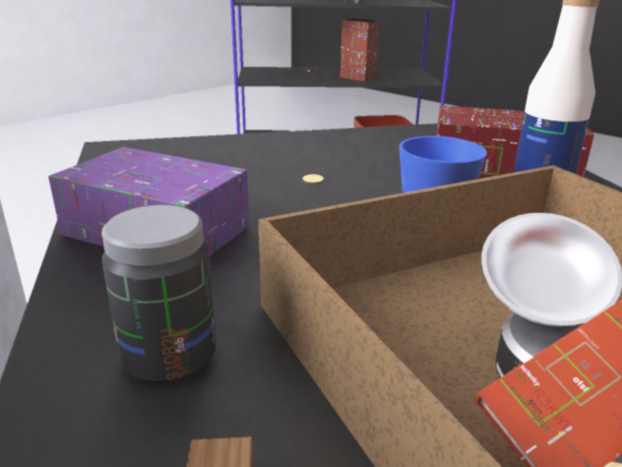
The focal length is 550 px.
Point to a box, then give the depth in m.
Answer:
[149,184], 0.494 m

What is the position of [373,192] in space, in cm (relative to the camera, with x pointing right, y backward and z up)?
(7.4, -65.0, 4.9)

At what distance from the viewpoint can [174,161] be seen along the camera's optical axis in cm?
55.1

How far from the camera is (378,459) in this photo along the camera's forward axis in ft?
0.956

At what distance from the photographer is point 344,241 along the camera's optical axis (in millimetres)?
438

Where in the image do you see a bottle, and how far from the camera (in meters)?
[561,95], 0.502 meters

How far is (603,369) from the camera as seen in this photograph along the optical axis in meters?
0.275

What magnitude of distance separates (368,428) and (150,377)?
14.2 cm

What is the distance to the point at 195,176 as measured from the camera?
20.25 inches

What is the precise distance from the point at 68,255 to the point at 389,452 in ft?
1.167

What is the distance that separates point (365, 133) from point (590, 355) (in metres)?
0.633

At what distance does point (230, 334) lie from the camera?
401 mm

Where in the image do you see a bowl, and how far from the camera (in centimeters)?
[551, 269], 37.9 centimeters

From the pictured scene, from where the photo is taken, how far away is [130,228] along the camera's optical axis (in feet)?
1.071

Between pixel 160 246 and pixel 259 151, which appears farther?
pixel 259 151

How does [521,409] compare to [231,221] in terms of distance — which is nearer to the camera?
[521,409]

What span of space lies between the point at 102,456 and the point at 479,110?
2.073ft

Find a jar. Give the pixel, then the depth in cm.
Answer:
[159, 291], 31.9 cm

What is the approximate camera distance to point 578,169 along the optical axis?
67.2 cm

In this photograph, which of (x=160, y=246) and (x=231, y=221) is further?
(x=231, y=221)

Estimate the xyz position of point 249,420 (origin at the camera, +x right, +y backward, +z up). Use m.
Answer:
(-0.036, -0.326, -0.110)
